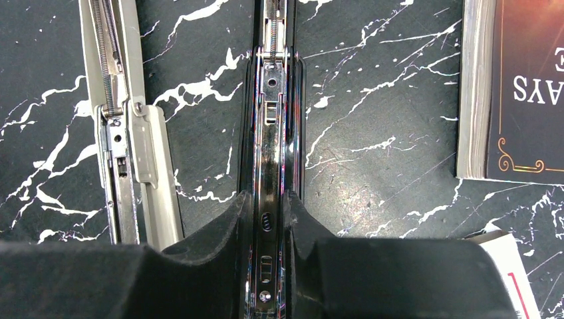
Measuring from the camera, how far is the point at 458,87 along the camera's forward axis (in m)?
0.17

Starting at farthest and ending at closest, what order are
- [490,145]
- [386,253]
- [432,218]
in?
[432,218] → [490,145] → [386,253]

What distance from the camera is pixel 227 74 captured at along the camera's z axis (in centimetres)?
17.8

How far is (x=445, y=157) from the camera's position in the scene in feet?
0.56

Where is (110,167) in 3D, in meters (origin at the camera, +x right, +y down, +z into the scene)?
(-0.092, 0.003, 0.153)

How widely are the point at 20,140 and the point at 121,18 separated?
0.10 metres

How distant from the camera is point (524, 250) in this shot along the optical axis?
0.17 meters

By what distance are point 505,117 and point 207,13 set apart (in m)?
0.18

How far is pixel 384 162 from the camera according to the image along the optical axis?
6.76 inches

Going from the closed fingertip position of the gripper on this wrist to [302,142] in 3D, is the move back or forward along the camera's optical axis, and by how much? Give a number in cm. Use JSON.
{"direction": "forward", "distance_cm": 2.2}

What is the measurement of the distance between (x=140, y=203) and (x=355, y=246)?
15.2 centimetres

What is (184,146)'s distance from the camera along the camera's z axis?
0.584 ft

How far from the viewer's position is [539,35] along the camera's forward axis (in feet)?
0.51

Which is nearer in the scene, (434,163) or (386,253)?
(386,253)

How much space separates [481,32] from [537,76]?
0.125 feet

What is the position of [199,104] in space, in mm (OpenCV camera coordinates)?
(-51, -36, 178)

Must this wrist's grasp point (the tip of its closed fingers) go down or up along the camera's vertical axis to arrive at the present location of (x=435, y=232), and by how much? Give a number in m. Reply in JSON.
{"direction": "down", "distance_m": 0.024}

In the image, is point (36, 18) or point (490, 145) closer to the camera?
point (490, 145)

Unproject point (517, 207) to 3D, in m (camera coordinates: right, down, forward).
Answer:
(0.138, 0.026, 0.167)

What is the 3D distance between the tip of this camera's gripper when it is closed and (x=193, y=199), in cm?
5.4

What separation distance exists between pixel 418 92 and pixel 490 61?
0.04m

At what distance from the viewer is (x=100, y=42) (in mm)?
159

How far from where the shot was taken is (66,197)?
18.0cm

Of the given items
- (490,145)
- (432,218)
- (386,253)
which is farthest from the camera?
(432,218)

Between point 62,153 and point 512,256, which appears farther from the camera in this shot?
point 62,153

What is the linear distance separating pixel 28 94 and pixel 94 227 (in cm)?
9.7

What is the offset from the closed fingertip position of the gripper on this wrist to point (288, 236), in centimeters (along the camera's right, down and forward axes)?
(1.0, 0.5, -6.2)
